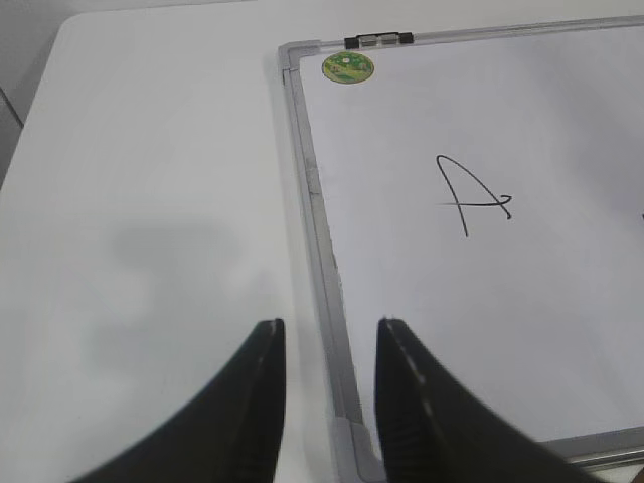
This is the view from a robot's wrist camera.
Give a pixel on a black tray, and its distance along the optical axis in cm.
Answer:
This photo doesn't show any black tray.
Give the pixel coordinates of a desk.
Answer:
(x=152, y=201)
